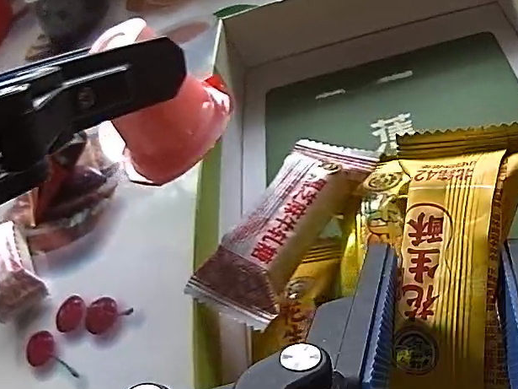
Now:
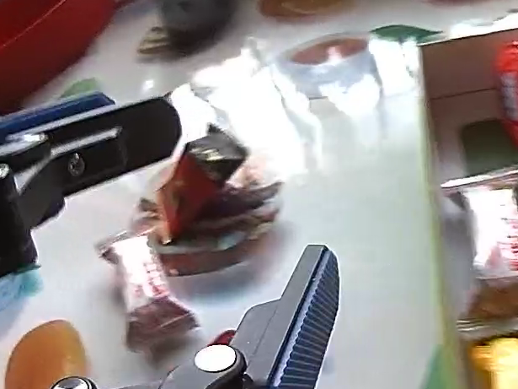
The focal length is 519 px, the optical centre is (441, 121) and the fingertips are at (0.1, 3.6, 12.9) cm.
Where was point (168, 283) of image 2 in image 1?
[28, 260]
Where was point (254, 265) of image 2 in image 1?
[93, 237]
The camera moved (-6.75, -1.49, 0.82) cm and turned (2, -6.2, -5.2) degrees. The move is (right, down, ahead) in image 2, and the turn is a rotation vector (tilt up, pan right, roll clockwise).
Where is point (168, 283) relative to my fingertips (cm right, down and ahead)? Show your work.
In image 1: (28, 260)
Lens distortion: too large to triangulate
Depth ≈ 21.2 cm
Right of the camera ≈ -12.9 cm
Down from the camera ≈ 7.7 cm
From the fingertips = (right, down, depth) - fingertips = (-12.9, 7.7, 21.2) - (0.1, 3.6, 12.9) = (-13.0, 4.1, 8.3) cm
Between the fingers? no
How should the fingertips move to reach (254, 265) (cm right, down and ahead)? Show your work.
In image 1: (93, 237)
Lens distortion: too large to triangulate
Depth ≈ 21.5 cm
Right of the camera ≈ -8.4 cm
Down from the camera ≈ 6.4 cm
From the fingertips = (right, down, depth) - fingertips = (-8.4, 6.4, 21.5) - (0.1, 3.6, 12.9) = (-8.5, 2.8, 8.6) cm
Between the fingers? no
